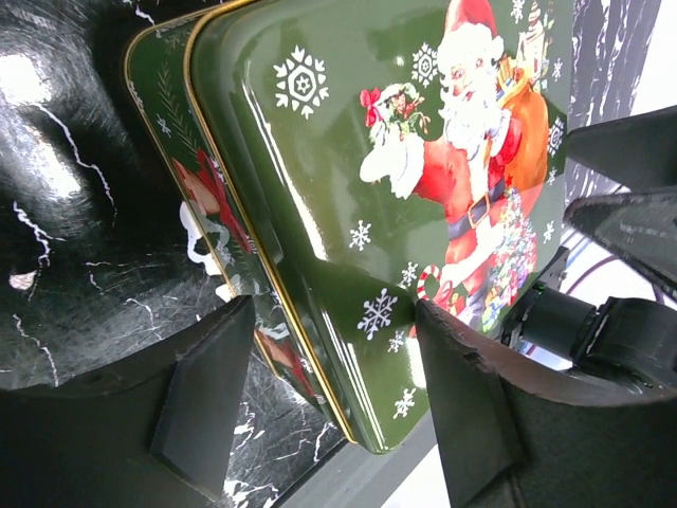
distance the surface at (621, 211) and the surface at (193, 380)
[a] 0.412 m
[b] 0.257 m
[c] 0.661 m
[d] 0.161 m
d
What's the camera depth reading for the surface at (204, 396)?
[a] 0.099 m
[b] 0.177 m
a
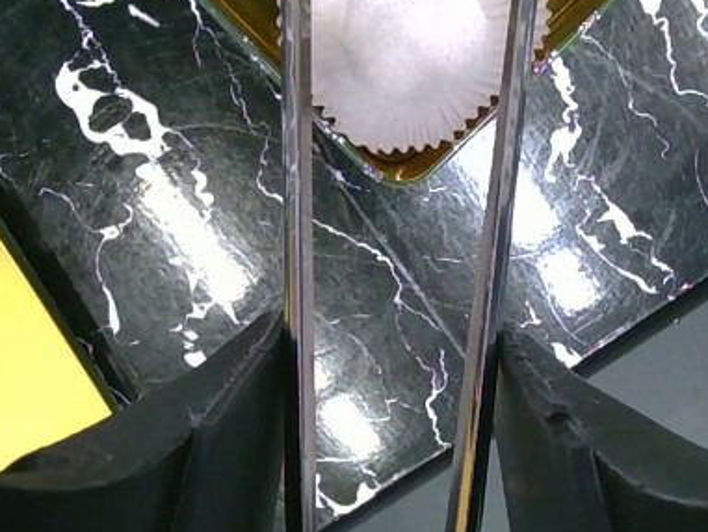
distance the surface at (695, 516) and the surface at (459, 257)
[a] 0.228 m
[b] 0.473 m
a
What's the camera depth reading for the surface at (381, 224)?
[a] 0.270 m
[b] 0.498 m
a
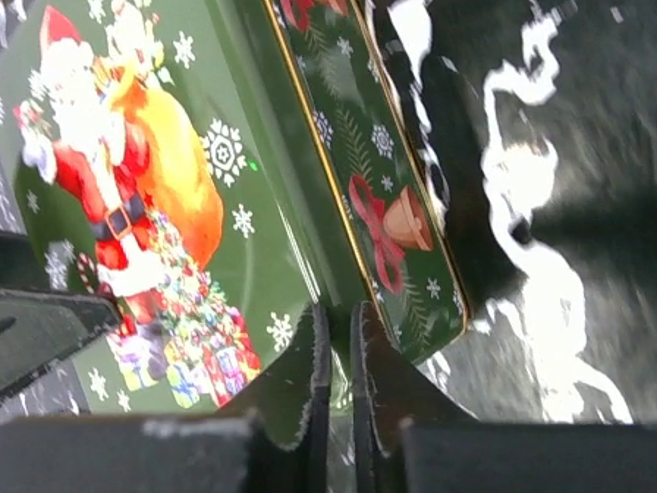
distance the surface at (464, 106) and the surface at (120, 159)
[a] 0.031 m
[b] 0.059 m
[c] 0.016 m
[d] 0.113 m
d
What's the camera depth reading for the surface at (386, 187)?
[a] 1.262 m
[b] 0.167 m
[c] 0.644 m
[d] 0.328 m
b
